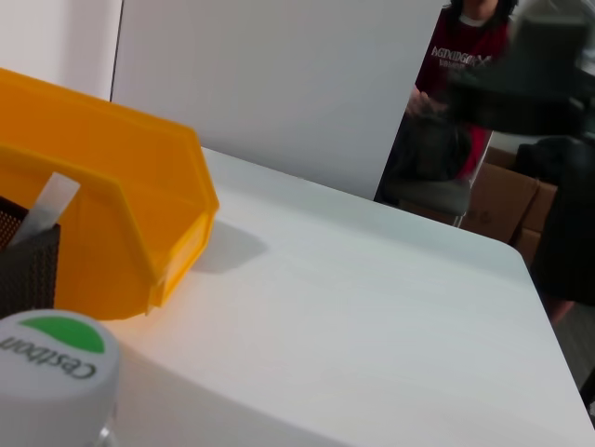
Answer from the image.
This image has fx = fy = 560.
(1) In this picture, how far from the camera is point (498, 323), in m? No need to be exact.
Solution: It's about 0.56 metres away.
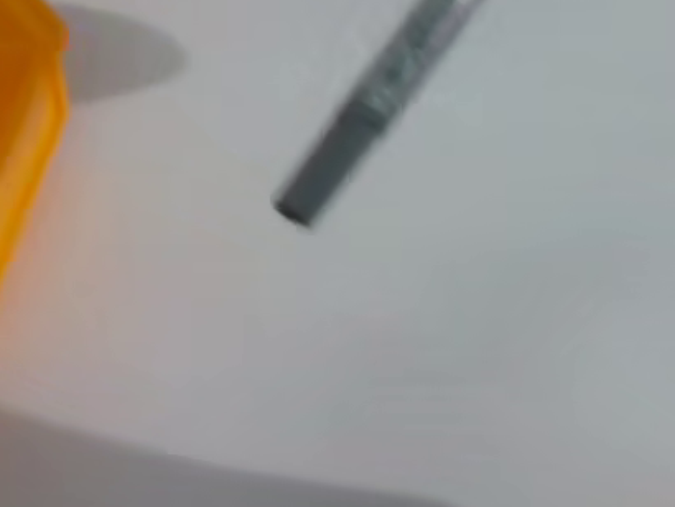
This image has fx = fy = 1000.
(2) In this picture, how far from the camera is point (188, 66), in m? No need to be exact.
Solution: It's about 0.47 metres away.
